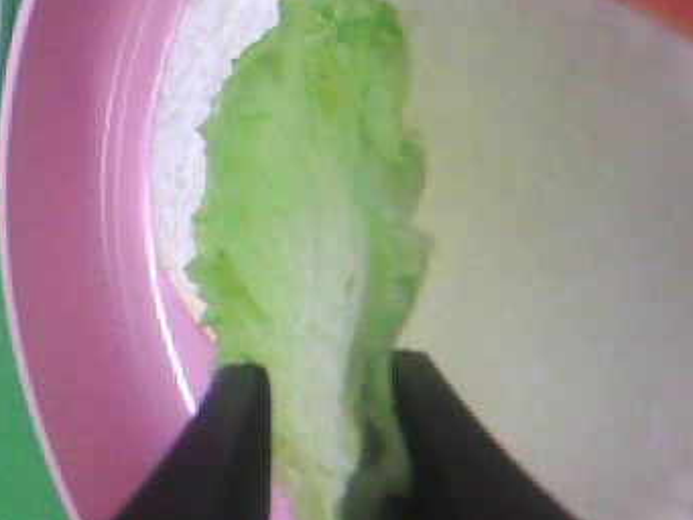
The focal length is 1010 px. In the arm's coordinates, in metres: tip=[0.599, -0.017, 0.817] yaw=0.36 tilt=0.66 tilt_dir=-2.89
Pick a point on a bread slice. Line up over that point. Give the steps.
Bread slice: pixel (685, 214)
Going straight down, the gripper lands at: (486, 301)
Offset right in the image ~ 0.027 m
Offset up in the image ~ 0.020 m
Image right, in the arm's axes = (cos(yaw), sin(yaw)) = (cos(0.36), sin(0.36)) = (0.936, 0.352)
Image up, in the arm's axes = (-sin(yaw), cos(yaw)) = (-0.352, 0.936)
Move = offset right * image right + offset up * image up = 0.027 * (0.936, 0.352) + 0.020 * (-0.352, 0.936) = (0.018, 0.028) m
Goal = tip + move = (0.599, -0.017) + (0.018, 0.028) = (0.617, 0.011) m
Distance to move = sqrt(0.018**2 + 0.028**2) = 0.033 m
Lined up before the move (within 0.02 m)? 0.033 >= 0.02, so no
